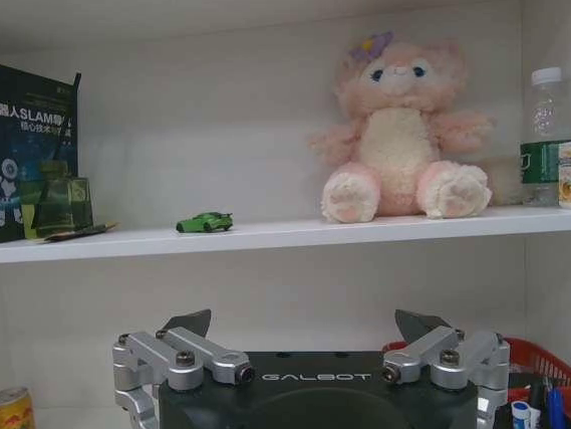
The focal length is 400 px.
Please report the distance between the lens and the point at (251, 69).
I'd estimate 678 mm.

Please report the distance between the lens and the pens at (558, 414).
I'd estimate 457 mm.

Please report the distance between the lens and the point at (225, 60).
I'd estimate 680 mm.

